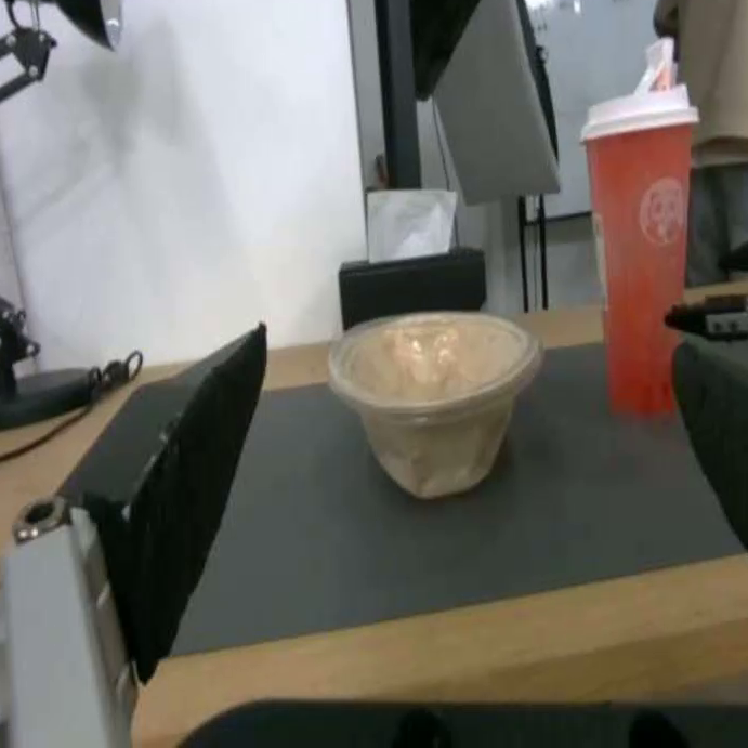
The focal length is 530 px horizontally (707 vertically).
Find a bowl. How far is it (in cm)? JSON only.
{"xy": [436, 435], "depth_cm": 30.8}
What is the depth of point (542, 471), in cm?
36.8
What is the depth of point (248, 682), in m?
0.23
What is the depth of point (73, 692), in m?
0.06
